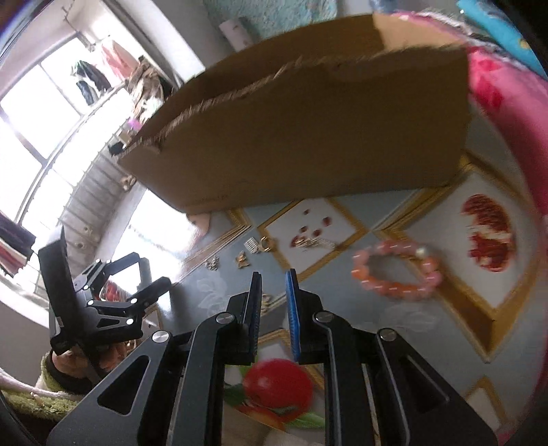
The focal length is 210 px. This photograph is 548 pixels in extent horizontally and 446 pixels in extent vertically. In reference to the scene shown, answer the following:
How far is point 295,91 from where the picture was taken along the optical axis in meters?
0.095

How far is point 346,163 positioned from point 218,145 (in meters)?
0.092

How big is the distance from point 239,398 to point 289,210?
6.22 inches

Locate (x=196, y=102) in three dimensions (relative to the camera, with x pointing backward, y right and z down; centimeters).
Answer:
(-28.0, -12.1, -20.0)

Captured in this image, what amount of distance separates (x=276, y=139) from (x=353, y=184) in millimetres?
68

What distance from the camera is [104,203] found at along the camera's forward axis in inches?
72.28

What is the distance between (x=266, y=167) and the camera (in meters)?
0.153

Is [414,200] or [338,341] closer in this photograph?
[338,341]

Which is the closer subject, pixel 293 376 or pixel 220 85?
pixel 293 376

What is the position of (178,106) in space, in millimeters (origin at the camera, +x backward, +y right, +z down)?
(-250, -137, -175)

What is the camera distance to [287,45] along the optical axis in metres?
0.206

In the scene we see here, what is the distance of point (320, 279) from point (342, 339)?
0.246 feet

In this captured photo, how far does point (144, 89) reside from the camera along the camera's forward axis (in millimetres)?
1385

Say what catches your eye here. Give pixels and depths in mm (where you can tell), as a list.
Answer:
- torn brown cardboard box (308, 144): 128 mm
- pink bead bracelet (397, 271)
- butterfly charm (242, 261): 176 mm
- green sleeve (35, 403)
- ring (263, 244)

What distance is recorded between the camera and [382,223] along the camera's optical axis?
0.448ft

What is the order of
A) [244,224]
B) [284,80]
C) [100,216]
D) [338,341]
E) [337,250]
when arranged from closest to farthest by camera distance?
1. [338,341]
2. [284,80]
3. [337,250]
4. [244,224]
5. [100,216]

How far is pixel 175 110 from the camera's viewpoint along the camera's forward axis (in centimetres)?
24.7

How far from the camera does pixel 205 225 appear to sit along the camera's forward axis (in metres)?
0.222
